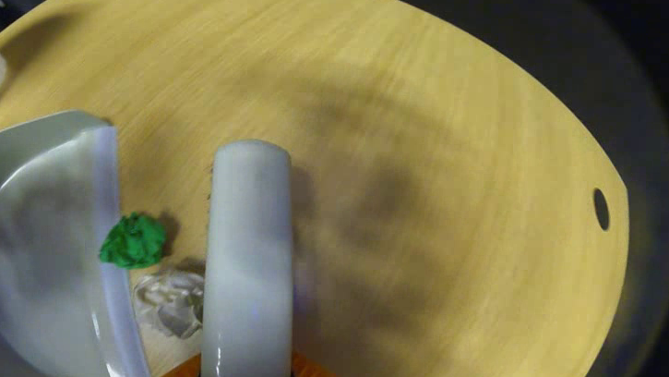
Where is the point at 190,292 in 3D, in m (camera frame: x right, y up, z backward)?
(-0.071, -0.060, -0.128)

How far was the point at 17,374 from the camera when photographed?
7.1 cm

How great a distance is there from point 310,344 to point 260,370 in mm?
65

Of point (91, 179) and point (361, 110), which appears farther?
point (361, 110)

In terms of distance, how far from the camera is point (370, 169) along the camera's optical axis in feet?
0.659

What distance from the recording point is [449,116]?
0.241 metres

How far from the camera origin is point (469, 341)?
6.63 inches

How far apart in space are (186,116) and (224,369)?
0.616 feet

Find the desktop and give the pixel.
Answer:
(399,107)

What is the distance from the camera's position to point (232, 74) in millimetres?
215

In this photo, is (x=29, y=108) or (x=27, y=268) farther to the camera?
(x=29, y=108)

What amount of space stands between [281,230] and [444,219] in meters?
0.129

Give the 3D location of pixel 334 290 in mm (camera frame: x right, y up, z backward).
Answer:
(3, -66, -163)

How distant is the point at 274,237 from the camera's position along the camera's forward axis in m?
0.114

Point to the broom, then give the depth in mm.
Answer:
[246, 255], 106 mm

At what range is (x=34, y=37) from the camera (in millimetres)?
196

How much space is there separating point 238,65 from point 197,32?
76 mm

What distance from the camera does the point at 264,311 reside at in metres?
0.099

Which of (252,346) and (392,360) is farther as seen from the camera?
(392,360)
